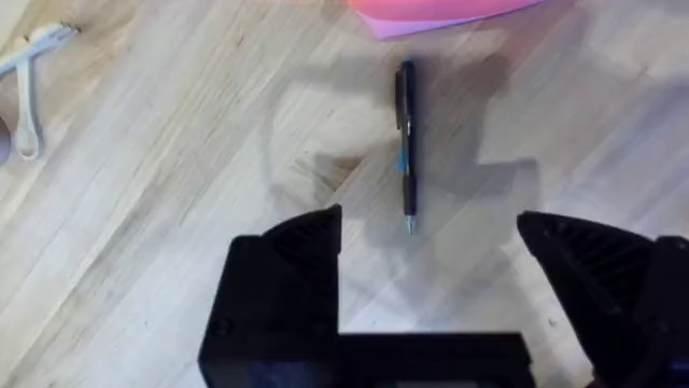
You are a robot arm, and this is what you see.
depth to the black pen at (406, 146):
32.9 cm
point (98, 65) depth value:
35.6 cm
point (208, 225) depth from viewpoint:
36.9 cm
